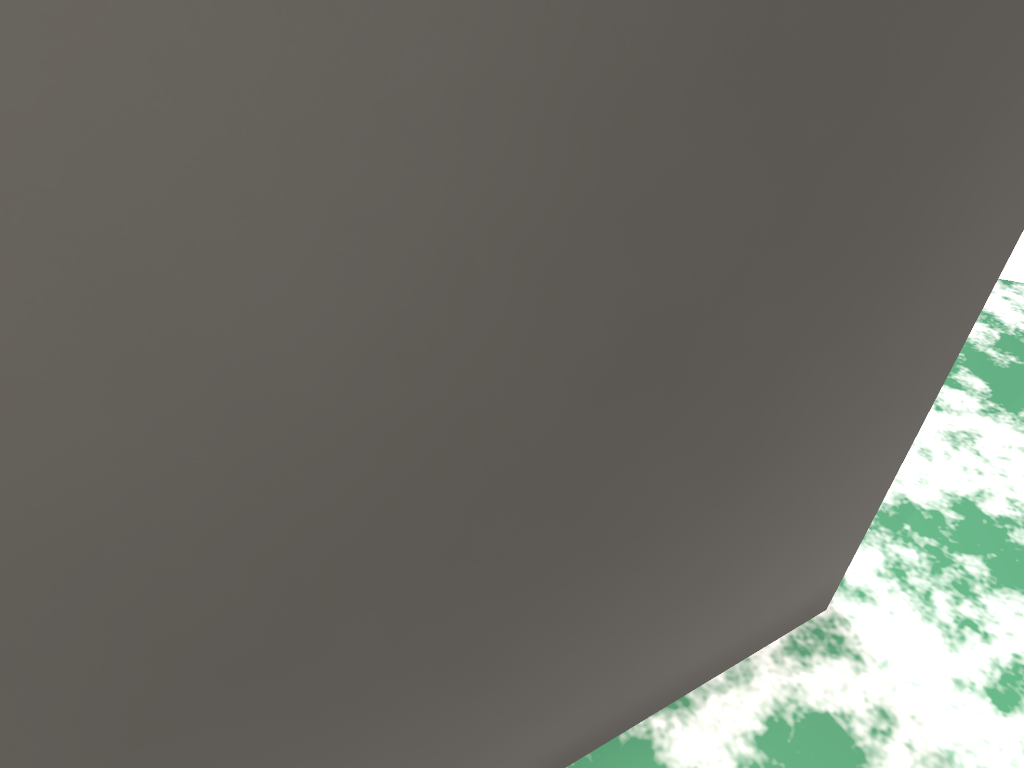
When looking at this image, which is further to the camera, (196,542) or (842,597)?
(842,597)

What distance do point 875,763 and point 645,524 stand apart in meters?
0.219

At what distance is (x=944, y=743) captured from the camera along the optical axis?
36.9cm

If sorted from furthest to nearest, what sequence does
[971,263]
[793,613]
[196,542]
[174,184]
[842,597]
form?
[842,597] > [793,613] > [971,263] > [196,542] > [174,184]

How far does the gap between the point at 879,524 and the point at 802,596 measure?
0.412 feet

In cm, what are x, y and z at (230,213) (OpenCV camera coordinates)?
(-4.6, -2.8, 11.9)

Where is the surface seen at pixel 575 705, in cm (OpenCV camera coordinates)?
(2.7, 13.9, 31.6)

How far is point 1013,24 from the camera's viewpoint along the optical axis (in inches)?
7.76

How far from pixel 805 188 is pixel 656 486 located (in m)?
0.103

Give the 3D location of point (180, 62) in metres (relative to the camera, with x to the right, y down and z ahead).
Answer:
(-0.047, -0.046, 0.104)

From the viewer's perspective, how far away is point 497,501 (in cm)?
20.2

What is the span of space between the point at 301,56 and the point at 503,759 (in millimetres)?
289

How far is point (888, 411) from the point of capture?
1.002 ft

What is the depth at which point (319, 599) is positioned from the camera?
0.614ft

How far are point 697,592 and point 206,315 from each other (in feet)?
0.818

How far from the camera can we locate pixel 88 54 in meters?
0.098

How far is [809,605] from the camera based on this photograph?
406 mm

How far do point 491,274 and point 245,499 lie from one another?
0.071 meters

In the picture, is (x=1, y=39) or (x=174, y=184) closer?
(x=1, y=39)

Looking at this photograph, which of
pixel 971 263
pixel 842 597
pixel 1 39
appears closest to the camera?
pixel 1 39

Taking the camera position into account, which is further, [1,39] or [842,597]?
[842,597]

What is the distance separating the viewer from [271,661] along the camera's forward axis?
0.629ft

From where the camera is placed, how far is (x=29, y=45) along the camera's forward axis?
94 mm
